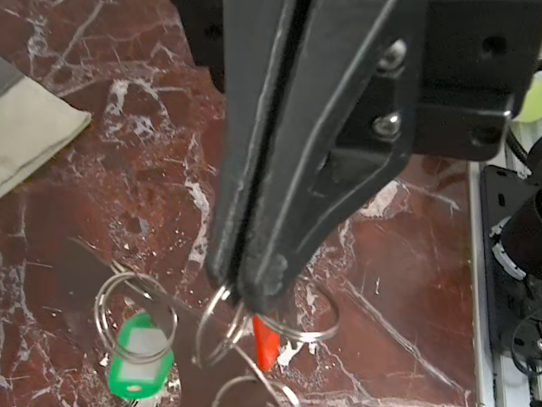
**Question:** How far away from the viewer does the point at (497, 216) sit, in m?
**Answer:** Looking through the camera, the point at (497, 216) is about 0.535 meters away.

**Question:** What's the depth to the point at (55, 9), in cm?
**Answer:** The camera sees the point at (55, 9) at a depth of 59.7 centimeters.

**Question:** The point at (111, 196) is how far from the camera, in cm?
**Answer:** The camera is separated from the point at (111, 196) by 46.0 centimeters.

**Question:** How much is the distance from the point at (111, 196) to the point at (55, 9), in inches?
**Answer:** The distance of the point at (111, 196) from the point at (55, 9) is about 10.7 inches.

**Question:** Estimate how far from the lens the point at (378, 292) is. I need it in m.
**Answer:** The distance from the camera to the point at (378, 292) is 0.464 meters.

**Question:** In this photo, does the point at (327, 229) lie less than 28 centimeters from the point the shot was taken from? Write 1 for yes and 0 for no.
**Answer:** 1

